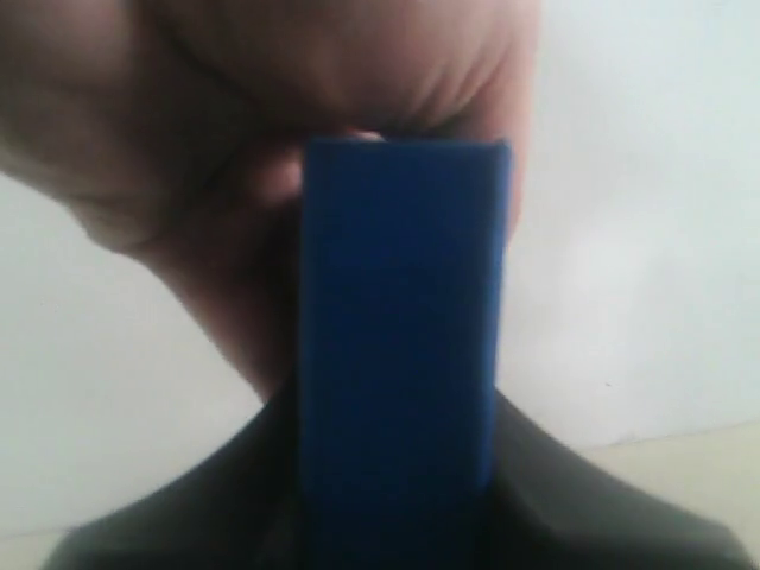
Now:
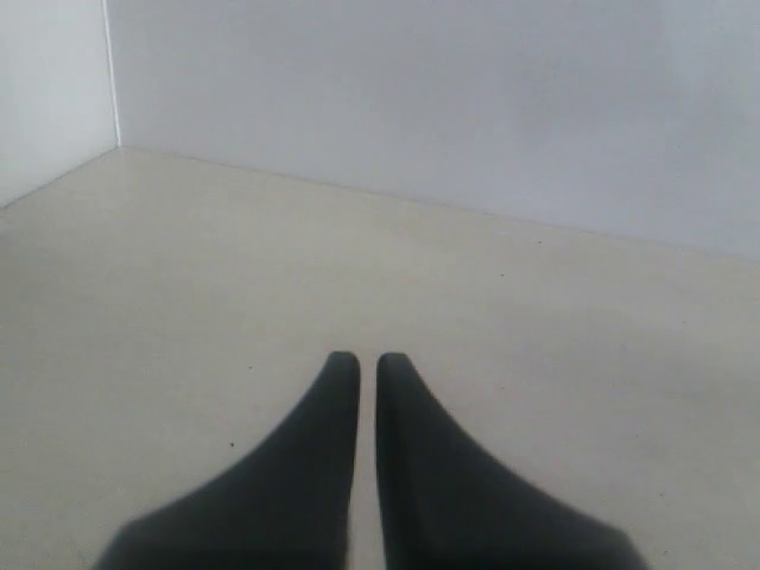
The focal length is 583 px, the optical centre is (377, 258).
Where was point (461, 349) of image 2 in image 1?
out of view
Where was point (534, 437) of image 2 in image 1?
out of view
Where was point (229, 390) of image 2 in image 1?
out of view
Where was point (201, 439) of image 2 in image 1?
out of view
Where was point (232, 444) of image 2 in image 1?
out of view
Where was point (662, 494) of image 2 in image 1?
out of view
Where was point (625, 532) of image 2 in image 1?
out of view
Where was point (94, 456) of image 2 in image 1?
out of view
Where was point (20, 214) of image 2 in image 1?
out of view
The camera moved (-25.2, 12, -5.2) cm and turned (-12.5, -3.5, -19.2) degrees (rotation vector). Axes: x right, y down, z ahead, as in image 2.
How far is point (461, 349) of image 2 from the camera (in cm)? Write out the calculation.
In image 1: out of view, so can't triangulate
Estimated depth ≈ 44.6 cm
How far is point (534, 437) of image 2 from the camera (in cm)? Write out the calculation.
In image 1: out of view, so can't triangulate
Estimated depth ≈ 37.4 cm
